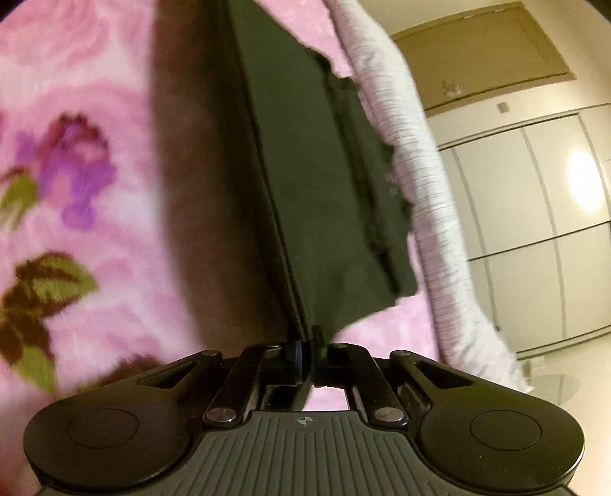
Compute the depth of the point at [533, 147] in camera coordinates.
=> 1.52 m
Compute the depth of the point at [485, 204] in camera coordinates.
=> 1.78 m
Compute the depth of the point at [532, 187] in camera coordinates.
=> 1.57 m
Compute the depth of the point at [455, 174] in camera coordinates.
=> 1.85 m
Compute the depth of the point at [227, 428] in camera coordinates.
=> 0.05 m
Compute the depth of the point at [499, 196] in camera coordinates.
=> 1.71 m
What's the depth to the point at [436, 467]?
=> 0.04 m
How far does the point at [499, 196] sit from the point at [533, 147]?
=> 0.52 m
